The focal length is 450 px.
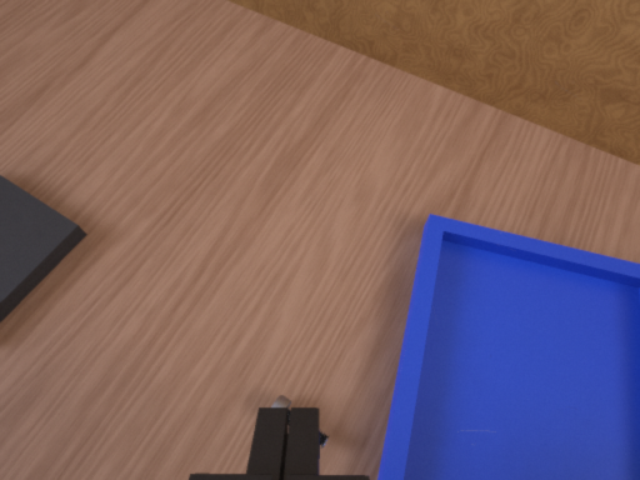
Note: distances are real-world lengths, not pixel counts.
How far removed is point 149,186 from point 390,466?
172 mm

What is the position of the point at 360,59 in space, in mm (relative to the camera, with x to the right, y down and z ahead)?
(25, -112, 277)

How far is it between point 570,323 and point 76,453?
0.699 feet

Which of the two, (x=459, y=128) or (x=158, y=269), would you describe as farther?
(x=459, y=128)

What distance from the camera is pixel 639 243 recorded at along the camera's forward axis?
222 millimetres

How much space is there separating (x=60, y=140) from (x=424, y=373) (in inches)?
8.75

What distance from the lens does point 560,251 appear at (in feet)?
0.674

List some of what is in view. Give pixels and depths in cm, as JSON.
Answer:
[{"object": "tray", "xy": [515, 361], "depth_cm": 19.1}]

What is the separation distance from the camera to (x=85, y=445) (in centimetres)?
17.5

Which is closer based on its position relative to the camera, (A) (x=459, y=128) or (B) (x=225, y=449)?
(B) (x=225, y=449)

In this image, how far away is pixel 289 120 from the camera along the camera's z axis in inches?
9.96

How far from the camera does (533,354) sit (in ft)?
0.631

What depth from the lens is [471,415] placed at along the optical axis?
0.180m

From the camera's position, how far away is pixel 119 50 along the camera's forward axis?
275 millimetres

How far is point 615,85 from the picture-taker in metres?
0.530

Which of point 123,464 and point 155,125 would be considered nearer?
point 123,464

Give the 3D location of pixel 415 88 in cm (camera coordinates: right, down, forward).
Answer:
(5.7, -9.1, 26.7)

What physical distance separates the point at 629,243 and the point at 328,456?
17.9cm
